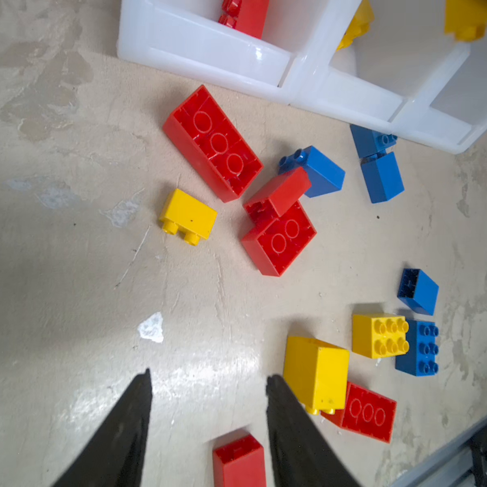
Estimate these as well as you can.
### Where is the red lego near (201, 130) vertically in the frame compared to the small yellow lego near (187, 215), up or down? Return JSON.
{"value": "up"}

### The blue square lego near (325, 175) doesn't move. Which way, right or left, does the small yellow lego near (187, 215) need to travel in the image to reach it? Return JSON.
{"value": "right"}

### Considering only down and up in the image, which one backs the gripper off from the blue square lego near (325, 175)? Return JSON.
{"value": "down"}

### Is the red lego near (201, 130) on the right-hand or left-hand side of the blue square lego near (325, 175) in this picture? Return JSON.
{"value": "left"}

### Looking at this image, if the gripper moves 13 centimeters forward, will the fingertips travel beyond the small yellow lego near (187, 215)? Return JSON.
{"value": true}

